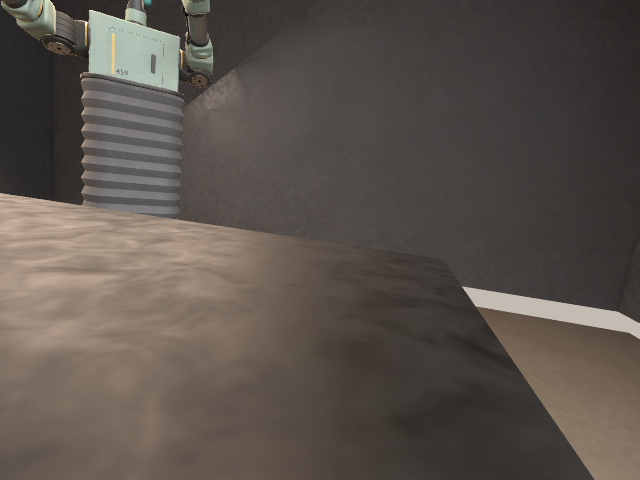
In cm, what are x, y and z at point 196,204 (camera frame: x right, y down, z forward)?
(-161.0, -46.3, 444.7)

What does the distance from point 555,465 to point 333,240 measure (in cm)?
396.9

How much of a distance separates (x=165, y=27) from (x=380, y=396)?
524.1 cm

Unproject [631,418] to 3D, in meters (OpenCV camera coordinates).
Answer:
(1.521, 0.872, 1.666)

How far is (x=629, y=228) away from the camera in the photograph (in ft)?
11.215

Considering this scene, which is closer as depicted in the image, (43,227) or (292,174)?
(43,227)

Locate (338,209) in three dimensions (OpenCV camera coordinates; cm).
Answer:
(21.9, -36.2, 404.3)

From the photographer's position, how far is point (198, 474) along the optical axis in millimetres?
116

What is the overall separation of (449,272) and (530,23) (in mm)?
4094

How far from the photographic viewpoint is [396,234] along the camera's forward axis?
3.933 m

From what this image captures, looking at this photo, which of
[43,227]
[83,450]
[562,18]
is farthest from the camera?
[562,18]

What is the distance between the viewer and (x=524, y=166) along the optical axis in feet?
11.651

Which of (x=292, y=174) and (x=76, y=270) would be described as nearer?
(x=76, y=270)

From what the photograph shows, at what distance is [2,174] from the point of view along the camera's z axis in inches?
167.37

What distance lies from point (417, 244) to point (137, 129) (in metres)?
3.274

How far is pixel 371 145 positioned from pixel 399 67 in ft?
2.822

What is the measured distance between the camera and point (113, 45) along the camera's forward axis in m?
1.129

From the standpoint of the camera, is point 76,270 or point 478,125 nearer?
point 76,270

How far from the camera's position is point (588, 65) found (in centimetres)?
331.4

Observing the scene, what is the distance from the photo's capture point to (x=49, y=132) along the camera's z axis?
15.539 feet

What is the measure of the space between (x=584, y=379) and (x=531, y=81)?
2.867m

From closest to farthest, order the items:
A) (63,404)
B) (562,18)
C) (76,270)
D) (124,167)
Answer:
(63,404) < (76,270) < (124,167) < (562,18)

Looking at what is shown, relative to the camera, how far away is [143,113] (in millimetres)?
1144
